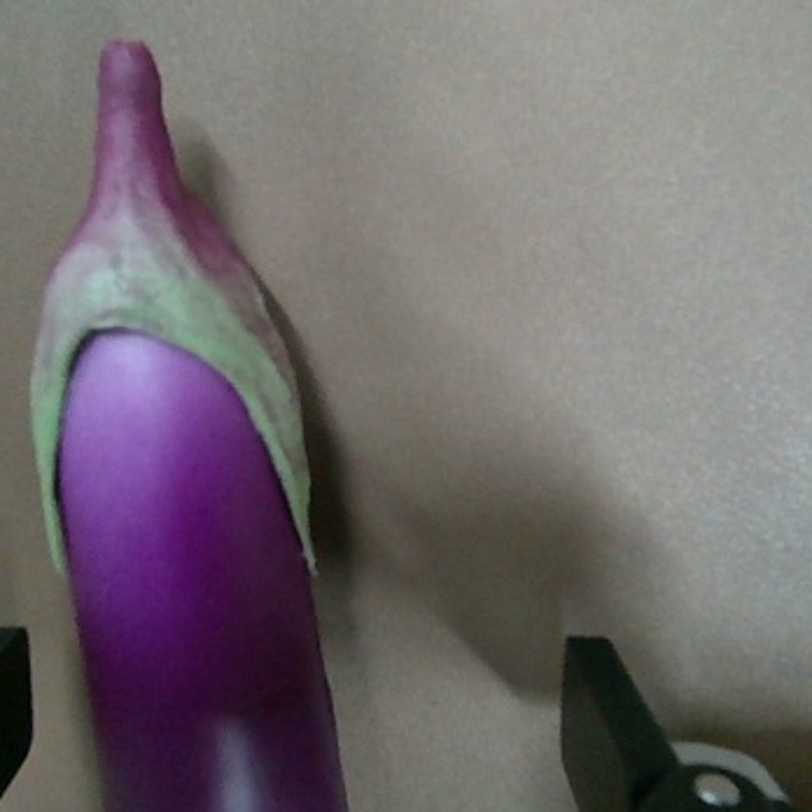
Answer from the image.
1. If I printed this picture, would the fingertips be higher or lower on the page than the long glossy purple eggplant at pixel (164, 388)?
lower
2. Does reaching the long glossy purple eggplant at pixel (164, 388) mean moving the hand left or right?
left
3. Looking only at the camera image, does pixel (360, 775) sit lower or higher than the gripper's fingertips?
lower
